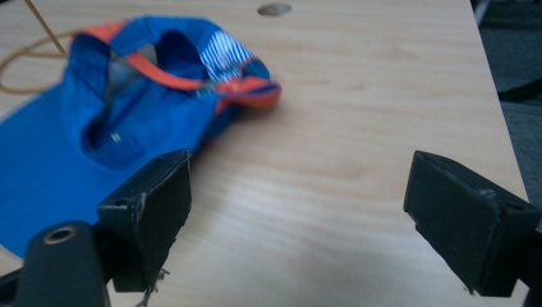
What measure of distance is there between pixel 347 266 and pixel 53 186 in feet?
0.70

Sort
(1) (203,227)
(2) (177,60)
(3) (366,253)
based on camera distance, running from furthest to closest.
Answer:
(2) (177,60) > (1) (203,227) > (3) (366,253)

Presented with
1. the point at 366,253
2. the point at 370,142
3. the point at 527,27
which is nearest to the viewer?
the point at 366,253

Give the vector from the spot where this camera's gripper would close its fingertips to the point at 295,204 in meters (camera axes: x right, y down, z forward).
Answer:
(0.008, 0.026, 0.067)

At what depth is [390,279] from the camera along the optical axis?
0.14 metres

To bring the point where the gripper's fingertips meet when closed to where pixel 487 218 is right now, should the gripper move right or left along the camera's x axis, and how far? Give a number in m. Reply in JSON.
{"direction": "right", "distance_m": 0.041}

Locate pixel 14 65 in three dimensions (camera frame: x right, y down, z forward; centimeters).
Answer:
(-32.7, -11.2, 35.4)

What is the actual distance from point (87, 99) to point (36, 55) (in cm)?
22.1

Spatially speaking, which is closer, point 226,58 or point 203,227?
point 203,227

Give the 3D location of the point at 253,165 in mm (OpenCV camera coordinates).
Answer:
(-12, 9, 204)

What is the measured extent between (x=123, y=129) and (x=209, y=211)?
116 mm

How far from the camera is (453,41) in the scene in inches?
11.54

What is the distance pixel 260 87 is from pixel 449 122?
0.15 meters

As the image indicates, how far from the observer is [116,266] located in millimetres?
66

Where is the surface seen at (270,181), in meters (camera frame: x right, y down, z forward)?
(0.000, 0.019, 0.194)

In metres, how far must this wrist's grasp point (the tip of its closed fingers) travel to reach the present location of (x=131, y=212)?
0.07

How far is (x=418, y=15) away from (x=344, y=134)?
0.773 ft

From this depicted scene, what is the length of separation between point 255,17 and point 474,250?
390 mm

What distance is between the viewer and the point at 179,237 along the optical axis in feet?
0.56

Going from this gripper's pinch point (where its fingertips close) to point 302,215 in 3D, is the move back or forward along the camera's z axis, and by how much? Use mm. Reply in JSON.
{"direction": "forward", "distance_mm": 61}

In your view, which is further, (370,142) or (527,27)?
(527,27)

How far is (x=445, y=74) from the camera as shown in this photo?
25.6cm

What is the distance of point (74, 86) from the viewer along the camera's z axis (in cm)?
23.7

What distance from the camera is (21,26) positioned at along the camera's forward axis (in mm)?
455

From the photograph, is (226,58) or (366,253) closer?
(366,253)

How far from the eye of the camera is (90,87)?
0.24 m

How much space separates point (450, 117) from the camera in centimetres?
21.9
